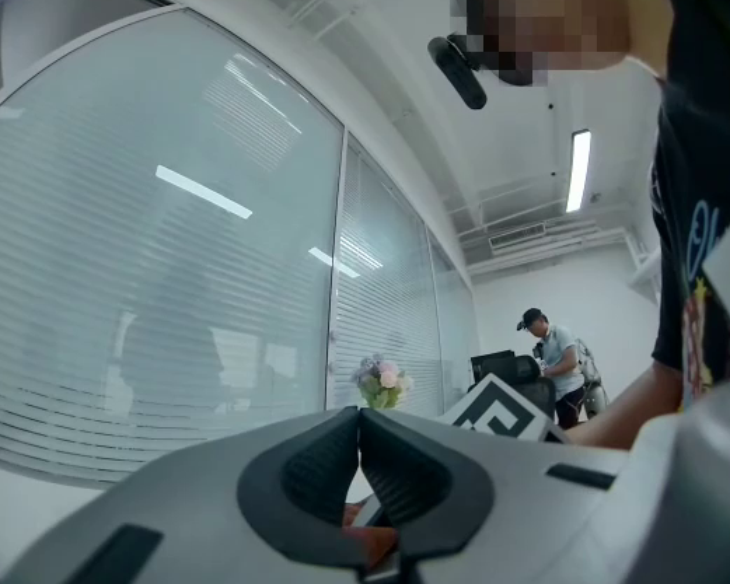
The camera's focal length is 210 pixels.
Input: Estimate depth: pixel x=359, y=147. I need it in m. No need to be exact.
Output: 1.15 m.
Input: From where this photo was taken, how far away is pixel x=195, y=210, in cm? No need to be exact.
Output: 38 cm.
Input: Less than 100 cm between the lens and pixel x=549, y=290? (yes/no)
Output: No.
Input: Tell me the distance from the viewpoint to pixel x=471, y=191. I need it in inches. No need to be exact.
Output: 102 in.
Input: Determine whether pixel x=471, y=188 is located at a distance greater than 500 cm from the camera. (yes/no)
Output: No.
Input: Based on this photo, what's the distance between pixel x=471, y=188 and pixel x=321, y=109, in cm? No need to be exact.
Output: 236 cm.
